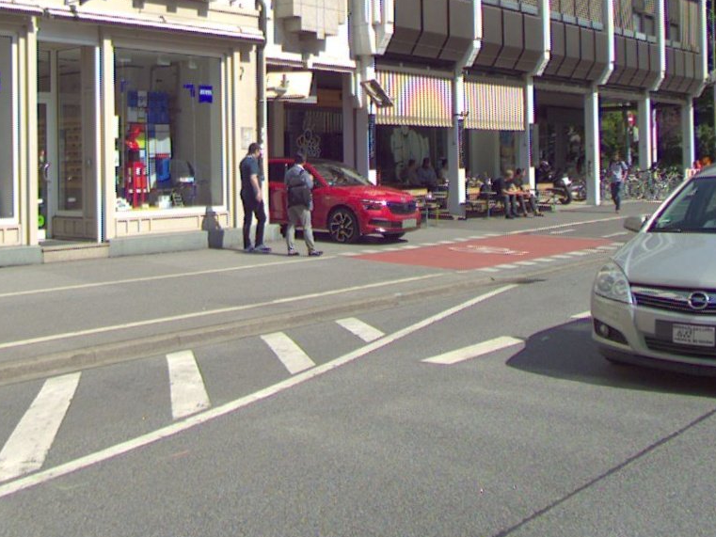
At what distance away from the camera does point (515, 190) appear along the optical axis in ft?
81.3

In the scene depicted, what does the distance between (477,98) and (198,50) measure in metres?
10.7

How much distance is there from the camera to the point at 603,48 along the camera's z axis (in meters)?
30.0

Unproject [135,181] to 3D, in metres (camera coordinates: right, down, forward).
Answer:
(-3.84, -1.40, 15.94)

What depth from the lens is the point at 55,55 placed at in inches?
646

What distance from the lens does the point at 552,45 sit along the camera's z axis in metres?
26.9

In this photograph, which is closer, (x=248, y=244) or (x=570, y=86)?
(x=248, y=244)

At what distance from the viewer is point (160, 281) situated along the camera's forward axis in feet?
38.3

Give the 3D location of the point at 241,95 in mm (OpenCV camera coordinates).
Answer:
(-2080, -2995, 16719)

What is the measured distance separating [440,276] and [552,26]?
15864mm

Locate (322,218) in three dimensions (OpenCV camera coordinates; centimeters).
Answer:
(-70, -89, 1798)

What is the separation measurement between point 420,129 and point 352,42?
7.37 metres

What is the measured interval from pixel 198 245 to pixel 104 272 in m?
3.41

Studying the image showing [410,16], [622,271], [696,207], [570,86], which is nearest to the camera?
[622,271]

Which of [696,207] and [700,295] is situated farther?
[696,207]

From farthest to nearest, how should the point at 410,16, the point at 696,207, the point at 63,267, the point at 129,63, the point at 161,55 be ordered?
the point at 410,16 > the point at 129,63 > the point at 161,55 > the point at 63,267 > the point at 696,207

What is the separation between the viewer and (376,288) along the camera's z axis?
11.8 m

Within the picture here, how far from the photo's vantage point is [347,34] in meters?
20.3

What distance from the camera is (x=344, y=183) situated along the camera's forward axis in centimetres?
1803

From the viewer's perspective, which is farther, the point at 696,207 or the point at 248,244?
the point at 248,244

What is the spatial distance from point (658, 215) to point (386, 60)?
1398 centimetres

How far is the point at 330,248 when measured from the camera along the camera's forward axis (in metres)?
16.4

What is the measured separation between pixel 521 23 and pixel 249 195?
12.6 meters
